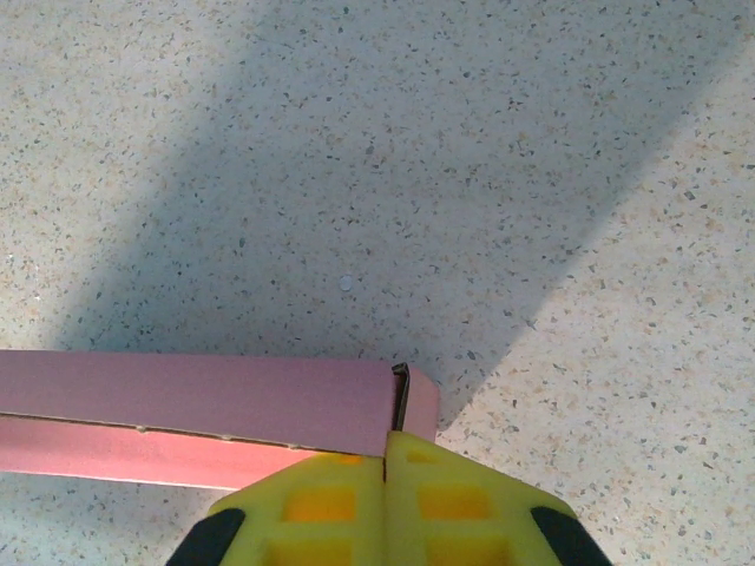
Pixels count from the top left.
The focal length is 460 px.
Relative to the gripper, is the box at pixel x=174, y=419 on the left? Answer: Yes.
how far is the box in front of gripper along the direction its pointing Answer: 0.010 metres.
